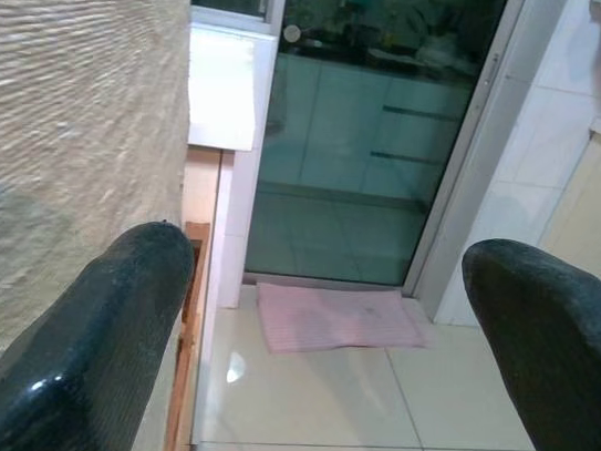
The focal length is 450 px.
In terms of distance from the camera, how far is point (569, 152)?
118.0cm

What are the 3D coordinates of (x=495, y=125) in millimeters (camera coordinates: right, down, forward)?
(520, -266, 1197)

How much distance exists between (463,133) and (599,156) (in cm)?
33.1

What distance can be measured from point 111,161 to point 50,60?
0.05 m

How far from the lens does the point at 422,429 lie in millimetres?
1093

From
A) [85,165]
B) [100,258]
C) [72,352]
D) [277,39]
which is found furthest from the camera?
[277,39]

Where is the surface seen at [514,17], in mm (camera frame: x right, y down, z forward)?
(542, -529, 1126)

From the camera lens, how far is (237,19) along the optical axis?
0.99m

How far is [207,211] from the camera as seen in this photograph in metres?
0.67

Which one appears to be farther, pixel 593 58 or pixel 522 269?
pixel 593 58

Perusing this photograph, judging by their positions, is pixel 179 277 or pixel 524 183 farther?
pixel 524 183

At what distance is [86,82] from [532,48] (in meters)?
1.22

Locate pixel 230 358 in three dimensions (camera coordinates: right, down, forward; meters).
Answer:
(-0.180, 0.342, 1.156)

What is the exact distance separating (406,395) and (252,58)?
0.90 metres

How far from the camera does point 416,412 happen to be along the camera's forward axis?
1.13 m

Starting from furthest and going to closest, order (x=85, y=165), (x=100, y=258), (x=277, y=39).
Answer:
(x=277, y=39) > (x=85, y=165) > (x=100, y=258)

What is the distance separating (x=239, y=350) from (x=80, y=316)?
1.17 meters

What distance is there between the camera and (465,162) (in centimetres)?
127.1

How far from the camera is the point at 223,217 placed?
67.0 centimetres

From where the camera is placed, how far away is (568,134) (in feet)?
3.80

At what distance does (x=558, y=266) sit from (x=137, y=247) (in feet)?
0.25

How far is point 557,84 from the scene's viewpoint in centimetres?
109.5

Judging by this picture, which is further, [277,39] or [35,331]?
[277,39]
